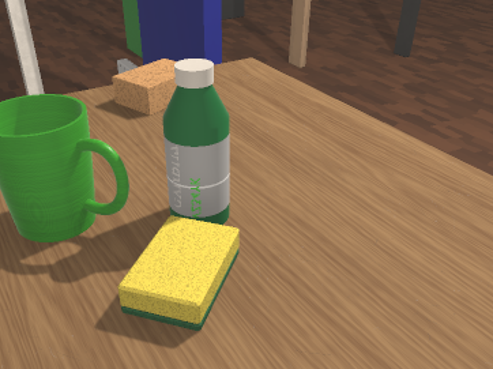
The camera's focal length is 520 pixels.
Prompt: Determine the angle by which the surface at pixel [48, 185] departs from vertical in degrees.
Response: 4 degrees

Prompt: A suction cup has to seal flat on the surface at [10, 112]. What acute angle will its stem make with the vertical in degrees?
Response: 88 degrees

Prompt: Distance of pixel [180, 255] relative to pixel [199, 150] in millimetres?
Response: 85 mm

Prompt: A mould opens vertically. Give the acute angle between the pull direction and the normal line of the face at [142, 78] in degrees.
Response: 1 degree

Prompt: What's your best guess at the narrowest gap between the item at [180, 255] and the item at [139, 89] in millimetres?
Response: 267 mm

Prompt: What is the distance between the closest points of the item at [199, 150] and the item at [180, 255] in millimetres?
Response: 16 mm

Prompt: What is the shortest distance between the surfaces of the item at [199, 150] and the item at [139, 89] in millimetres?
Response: 208 mm

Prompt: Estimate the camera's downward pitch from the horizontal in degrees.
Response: 31 degrees

